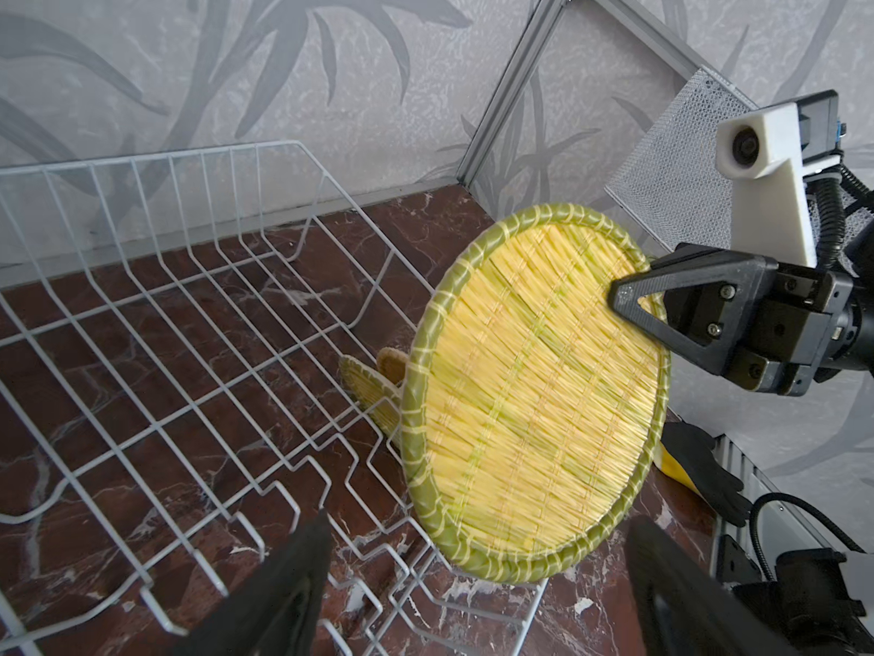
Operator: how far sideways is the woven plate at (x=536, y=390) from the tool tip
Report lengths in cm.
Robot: 3.1 right
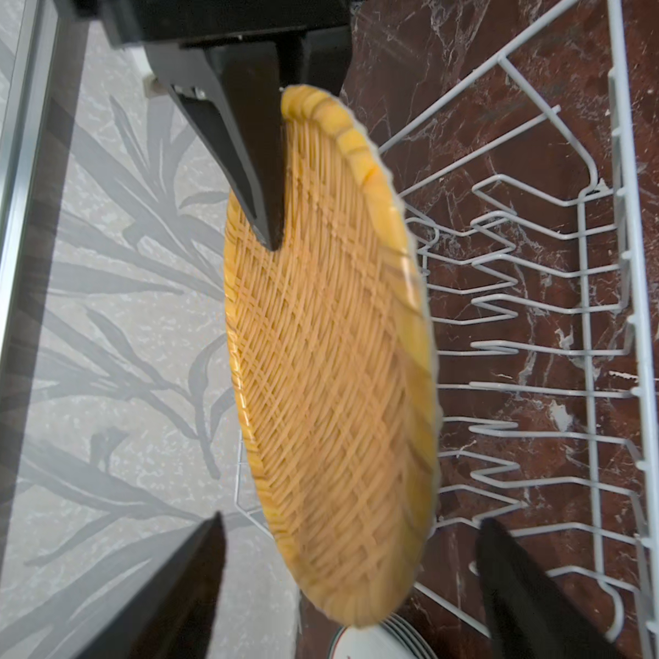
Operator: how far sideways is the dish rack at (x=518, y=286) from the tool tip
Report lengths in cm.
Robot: 14.1 right
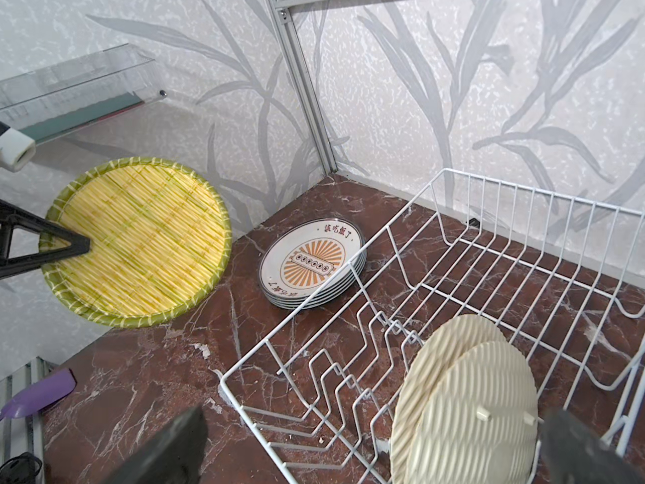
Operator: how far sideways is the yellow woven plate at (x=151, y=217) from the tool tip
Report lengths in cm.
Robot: 25.1 left
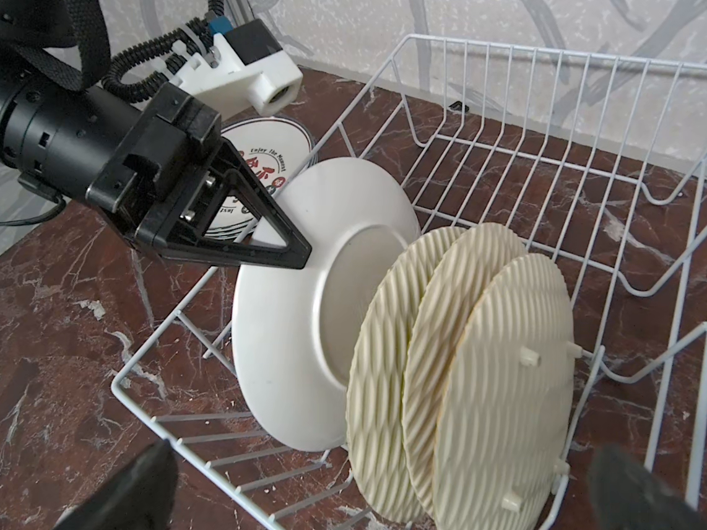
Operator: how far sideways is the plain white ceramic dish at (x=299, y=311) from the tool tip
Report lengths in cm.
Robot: 5.0 left
